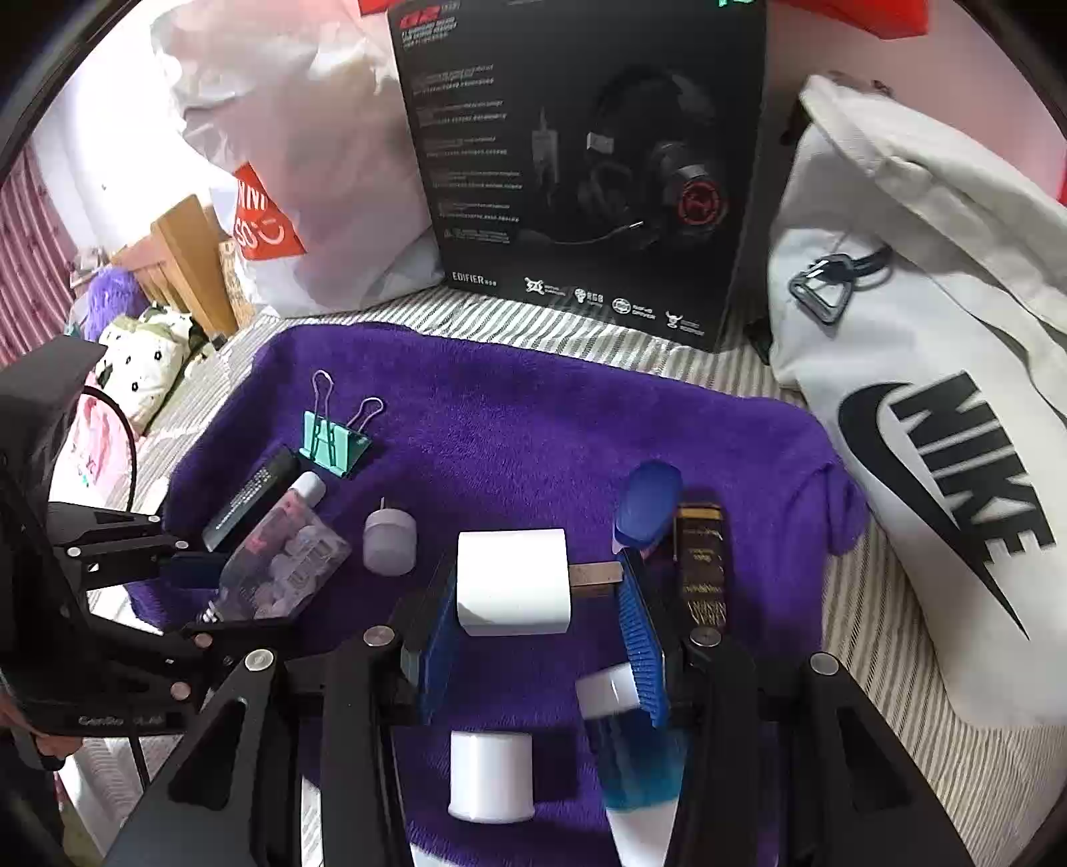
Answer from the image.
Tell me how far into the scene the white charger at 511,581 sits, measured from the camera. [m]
0.099
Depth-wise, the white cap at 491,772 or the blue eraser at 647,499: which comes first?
white cap
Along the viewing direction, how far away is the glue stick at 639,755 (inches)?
3.8
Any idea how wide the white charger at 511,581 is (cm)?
2.8
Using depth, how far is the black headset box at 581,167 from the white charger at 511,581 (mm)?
208
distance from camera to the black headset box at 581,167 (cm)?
18.3
